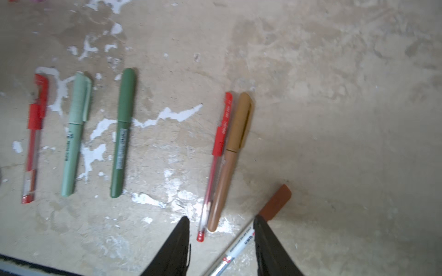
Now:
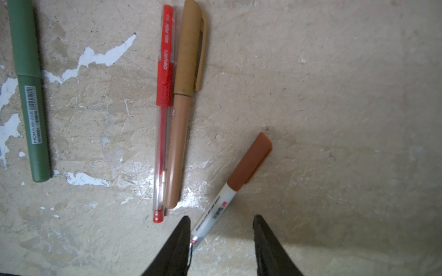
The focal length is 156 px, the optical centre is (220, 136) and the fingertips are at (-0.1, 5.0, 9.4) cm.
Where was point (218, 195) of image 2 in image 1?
[249, 226]
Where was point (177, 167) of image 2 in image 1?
[221, 201]
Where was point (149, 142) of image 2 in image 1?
[200, 178]
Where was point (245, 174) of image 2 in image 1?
[271, 213]
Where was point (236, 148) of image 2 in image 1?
[264, 192]
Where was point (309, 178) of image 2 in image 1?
[316, 222]
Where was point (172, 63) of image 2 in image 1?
[227, 129]
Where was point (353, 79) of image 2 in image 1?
[349, 155]
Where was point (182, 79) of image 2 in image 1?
[233, 141]
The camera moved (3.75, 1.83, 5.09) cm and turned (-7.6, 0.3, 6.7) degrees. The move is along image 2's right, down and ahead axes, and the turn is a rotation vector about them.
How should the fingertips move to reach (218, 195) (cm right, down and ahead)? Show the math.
Same point in image 1: (249, 226)
Lens distortion: small
Without the rotation = (249, 226) rotated by (7.6, -0.3, -6.7) degrees = (255, 197)
Parallax in x = 255 - 218 = 37 px
Pixels from centre = 255 - 220 = 35 px
Depth = (focal length * move right - pixels from centre * move ahead) / parallax = (156 * 3.75 - 35 * 5.09) / 37 = (585 - 178.15) / 37 = 406.85 / 37 = 11.0 cm
Right of the camera ≈ -0.1 cm
Down from the camera ≈ 3.9 cm
Offset = (right, down, depth) - fingertips = (-0.1, 3.9, 11.0) - (-0.1, 5.0, 9.4) = (0.0, -1.1, 1.6) cm
Is that point where the fingertips would close? no
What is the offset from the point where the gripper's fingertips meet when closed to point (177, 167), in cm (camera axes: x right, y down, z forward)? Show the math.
Same point in image 1: (221, 201)
Lens distortion: small
Without the rotation = (221, 201) rotated by (7.6, -0.3, -6.7) degrees = (226, 177)
Parallax in x = 226 - 177 = 49 px
Pixels from centre = 226 - 220 = 6 px
Depth = (focal length * move right - pixels from centre * move ahead) / parallax = (156 * 3.75 - 6 * 5.09) / 49 = (585 - 30.54) / 49 = 554.46 / 49 = 11.3 cm
Right of the camera ≈ -3.2 cm
Down from the camera ≈ 2.1 cm
Offset = (right, down, depth) - fingertips = (-3.2, 2.1, 11.3) - (-0.1, 5.0, 9.4) = (-3.1, -2.9, 1.9) cm
Is that point where the fingertips would close? no
